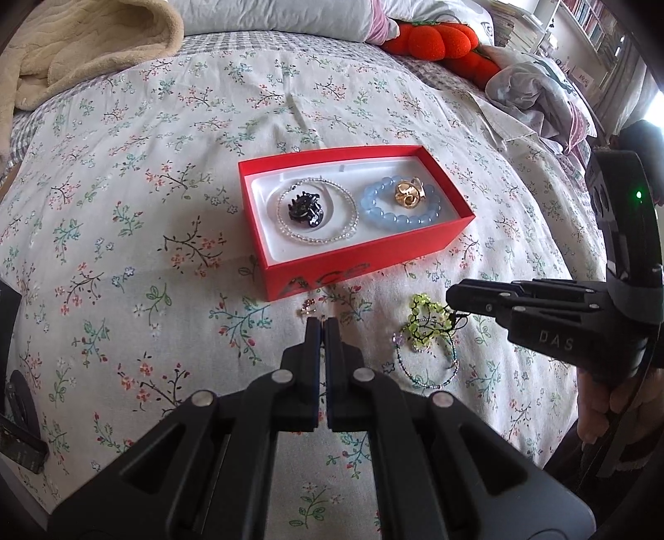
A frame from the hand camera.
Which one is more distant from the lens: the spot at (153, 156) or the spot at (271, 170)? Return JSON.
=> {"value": "spot at (153, 156)"}
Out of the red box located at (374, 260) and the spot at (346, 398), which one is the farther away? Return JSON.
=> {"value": "red box located at (374, 260)"}
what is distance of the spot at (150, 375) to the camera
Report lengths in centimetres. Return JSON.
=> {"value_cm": 13.9}
